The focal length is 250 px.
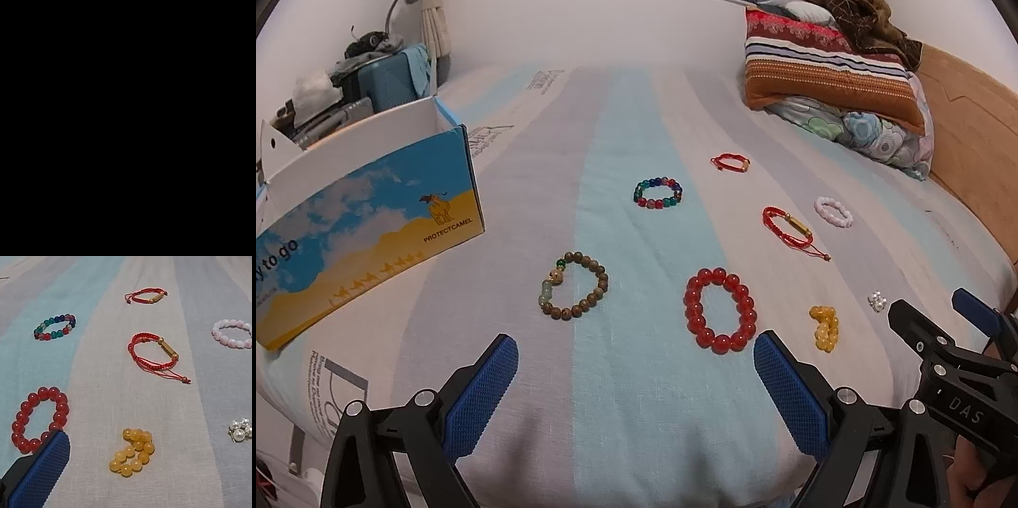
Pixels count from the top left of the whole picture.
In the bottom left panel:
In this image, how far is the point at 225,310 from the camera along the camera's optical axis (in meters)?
0.39

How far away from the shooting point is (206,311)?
0.39m

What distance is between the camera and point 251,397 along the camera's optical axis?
0.25 meters

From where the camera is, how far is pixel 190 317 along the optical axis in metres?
0.37

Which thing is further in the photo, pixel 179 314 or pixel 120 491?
pixel 179 314

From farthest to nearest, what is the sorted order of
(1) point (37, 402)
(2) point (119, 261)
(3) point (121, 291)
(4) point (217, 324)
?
(2) point (119, 261) > (3) point (121, 291) > (4) point (217, 324) > (1) point (37, 402)

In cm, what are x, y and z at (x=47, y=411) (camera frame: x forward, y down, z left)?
(25.3, 3.2, 8.4)

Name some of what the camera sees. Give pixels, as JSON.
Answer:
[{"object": "pink bracelet", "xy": [235, 334]}, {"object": "multicolour bracelet", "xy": [55, 328]}, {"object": "smaller red cord bracelet", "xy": [146, 297]}, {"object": "red bead bracelet", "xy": [40, 420]}, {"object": "yellow bead bracelet", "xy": [133, 452]}]

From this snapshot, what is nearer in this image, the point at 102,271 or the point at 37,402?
the point at 37,402

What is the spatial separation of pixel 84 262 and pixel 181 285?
0.33 meters

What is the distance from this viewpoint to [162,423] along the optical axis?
234mm

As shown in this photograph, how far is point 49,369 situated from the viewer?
0.30m

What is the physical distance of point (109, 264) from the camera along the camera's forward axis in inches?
24.87

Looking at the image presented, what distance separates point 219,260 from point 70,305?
0.52 metres

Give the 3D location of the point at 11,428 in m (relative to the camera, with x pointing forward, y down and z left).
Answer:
(0.238, 0.050, 0.122)

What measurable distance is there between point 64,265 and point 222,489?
0.68 meters

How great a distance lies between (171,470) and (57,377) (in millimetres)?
169

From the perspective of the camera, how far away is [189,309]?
396mm
